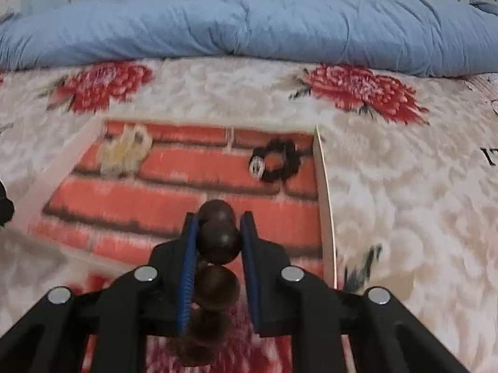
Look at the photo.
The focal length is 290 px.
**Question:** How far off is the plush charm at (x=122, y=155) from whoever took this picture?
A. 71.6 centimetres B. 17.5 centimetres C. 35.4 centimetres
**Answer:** C. 35.4 centimetres

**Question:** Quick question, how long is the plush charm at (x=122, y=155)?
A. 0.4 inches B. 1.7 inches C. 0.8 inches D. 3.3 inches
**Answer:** D. 3.3 inches

